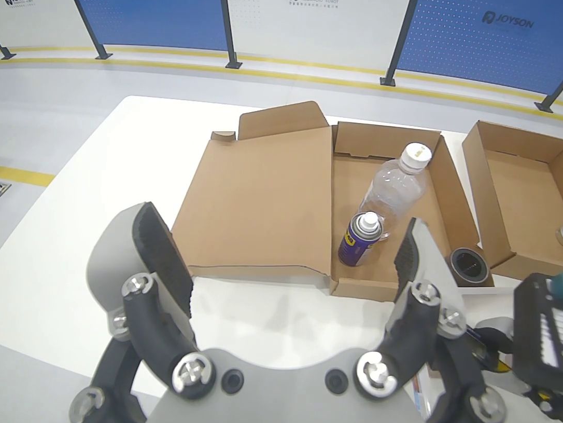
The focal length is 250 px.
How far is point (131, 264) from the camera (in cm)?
8.7
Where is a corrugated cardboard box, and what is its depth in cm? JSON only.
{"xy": [534, 184], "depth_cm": 49.5}
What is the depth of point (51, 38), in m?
2.554
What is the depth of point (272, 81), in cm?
224.9
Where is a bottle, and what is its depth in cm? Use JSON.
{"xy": [398, 184], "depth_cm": 31.4}
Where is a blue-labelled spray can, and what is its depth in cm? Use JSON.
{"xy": [364, 230], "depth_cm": 31.9}
